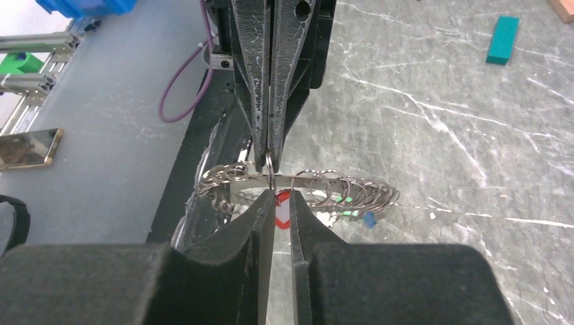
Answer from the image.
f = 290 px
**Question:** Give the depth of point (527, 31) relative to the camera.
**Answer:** 411 mm

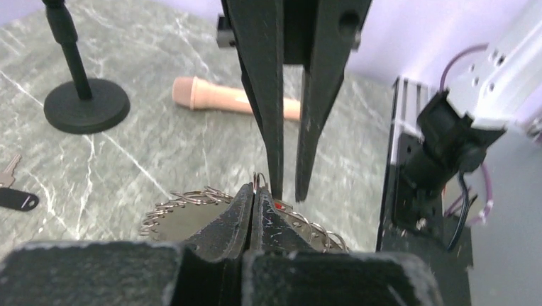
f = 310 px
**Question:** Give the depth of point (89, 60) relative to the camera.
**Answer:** 517 mm

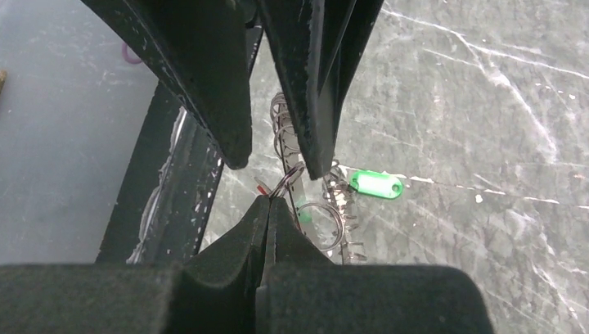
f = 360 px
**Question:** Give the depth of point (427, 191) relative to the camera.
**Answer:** 334 mm

